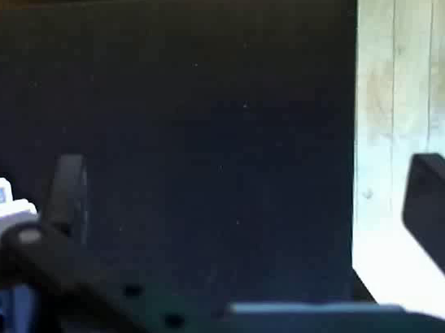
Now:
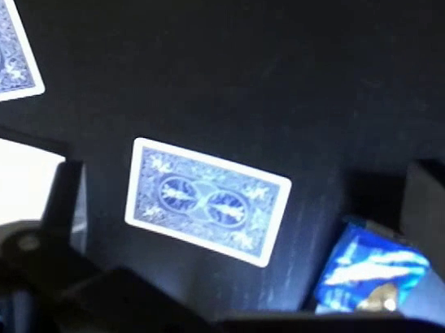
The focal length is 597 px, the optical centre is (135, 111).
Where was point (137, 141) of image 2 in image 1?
hidden
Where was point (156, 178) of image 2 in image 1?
out of view
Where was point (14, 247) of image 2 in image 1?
on the gripper
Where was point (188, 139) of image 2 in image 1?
hidden
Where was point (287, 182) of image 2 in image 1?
out of view
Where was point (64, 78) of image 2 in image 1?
hidden
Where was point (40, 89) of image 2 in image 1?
hidden
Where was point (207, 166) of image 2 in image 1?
out of view
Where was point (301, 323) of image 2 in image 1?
on the gripper
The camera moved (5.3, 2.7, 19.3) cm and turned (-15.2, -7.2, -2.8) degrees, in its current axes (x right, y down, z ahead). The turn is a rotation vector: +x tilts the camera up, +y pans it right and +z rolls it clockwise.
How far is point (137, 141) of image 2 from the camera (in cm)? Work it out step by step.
Match in image 1: hidden, so can't triangulate
Depth by eye ≈ 33.0 cm
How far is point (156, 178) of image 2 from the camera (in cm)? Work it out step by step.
Match in image 1: out of view, so can't triangulate
Depth by eye ≈ 33.7 cm
